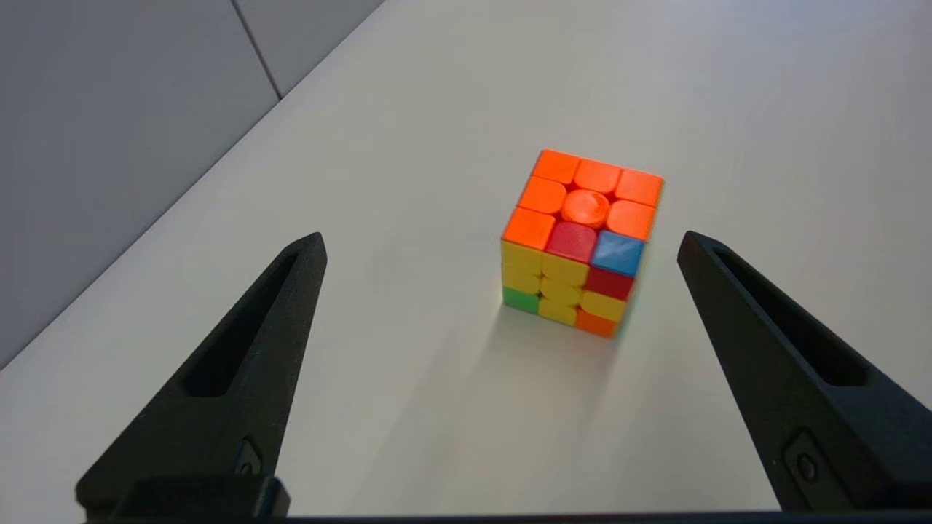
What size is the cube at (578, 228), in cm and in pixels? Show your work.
True span ≈ 7.7 cm
Edges: (549, 318), (600, 162)
Span in the image = √((600 - 549)² + (318 - 162)²) = 164 px
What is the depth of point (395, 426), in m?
0.21
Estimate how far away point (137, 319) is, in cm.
25.7
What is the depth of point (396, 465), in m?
0.20
